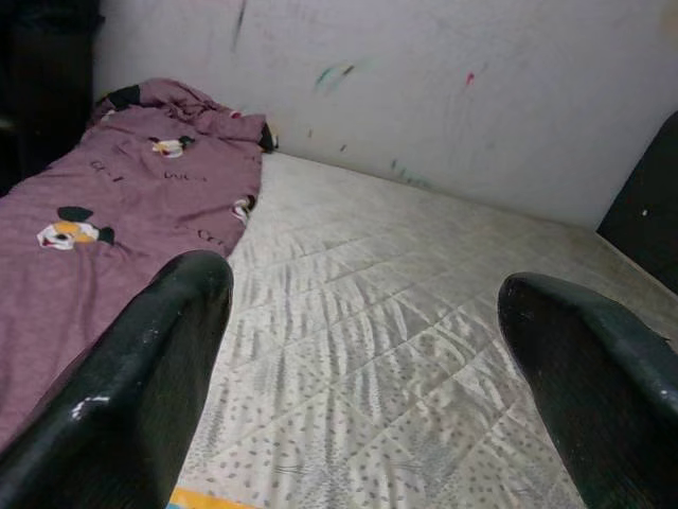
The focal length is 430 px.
In camera coordinates, the surface at (139, 354) has a depth of 0.062 metres.
In camera coordinates, the surface at (283, 428) has a depth of 0.524 metres.
In camera coordinates, the surface at (246, 153) has a depth of 1.205 metres.
In camera coordinates, the surface at (222, 325) has a depth of 0.099 metres.
In camera coordinates, the surface at (301, 386) has a depth of 0.587 metres.
